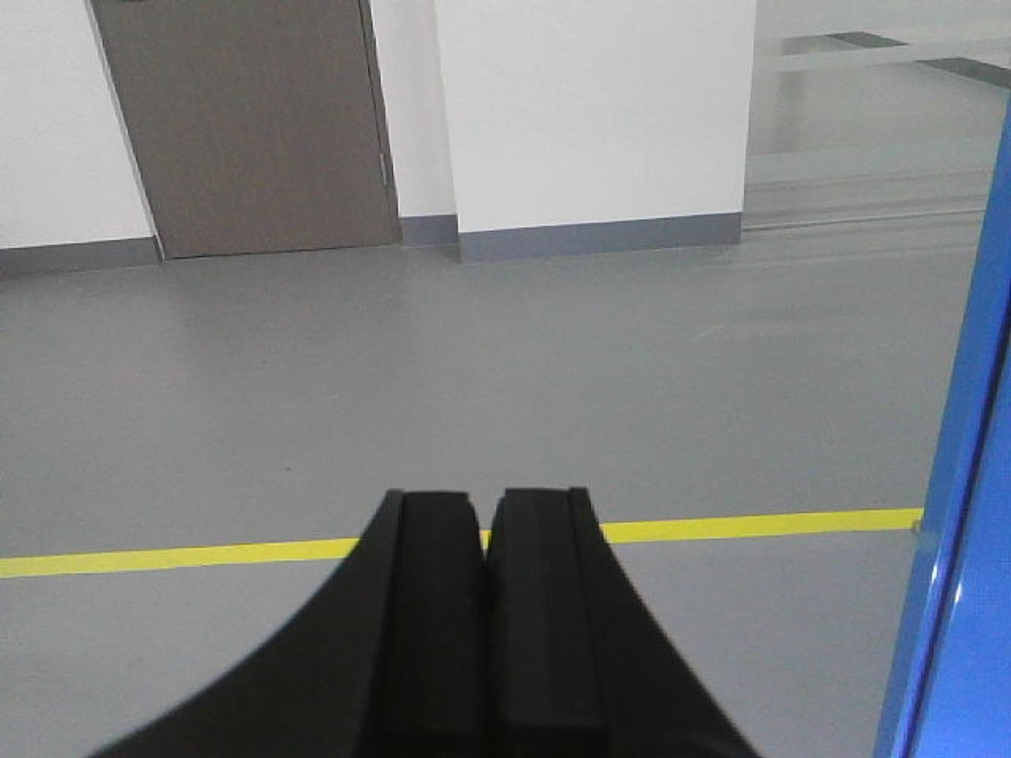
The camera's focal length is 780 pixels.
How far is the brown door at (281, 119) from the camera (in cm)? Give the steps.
True size: about 89.9 cm
Endpoints: (127, 130), (384, 113)
Size in the image = sqrt((384 - 127)^2 + (130 - 113)^2) = 258 px
Distance = focal length * true size / size in the image = 780 * 89.9 / 258 = 271.8 cm
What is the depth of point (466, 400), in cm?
186.6
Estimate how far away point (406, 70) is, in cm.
262.6
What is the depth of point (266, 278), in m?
2.71
